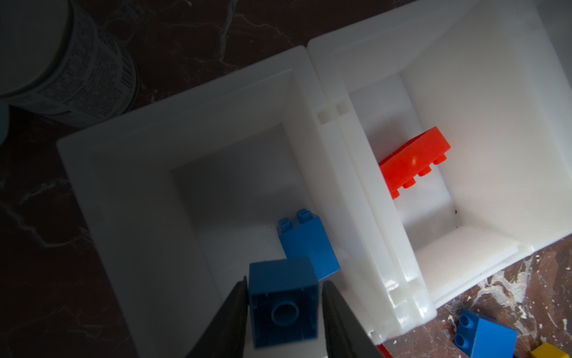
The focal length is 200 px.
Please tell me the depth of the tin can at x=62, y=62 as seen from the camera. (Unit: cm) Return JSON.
{"value_cm": 10.9}

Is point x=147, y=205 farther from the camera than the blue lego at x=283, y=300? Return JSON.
{"value": true}

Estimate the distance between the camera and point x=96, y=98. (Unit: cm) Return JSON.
{"value_cm": 13.6}

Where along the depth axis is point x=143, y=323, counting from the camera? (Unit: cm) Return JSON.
{"value_cm": 8.7}

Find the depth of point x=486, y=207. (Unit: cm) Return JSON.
{"value_cm": 16.0}

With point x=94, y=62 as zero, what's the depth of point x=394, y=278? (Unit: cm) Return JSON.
{"value_cm": -2.7}

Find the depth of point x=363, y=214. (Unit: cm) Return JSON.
{"value_cm": 9.8}

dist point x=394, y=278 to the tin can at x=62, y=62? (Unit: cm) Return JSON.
{"value_cm": 20.3}

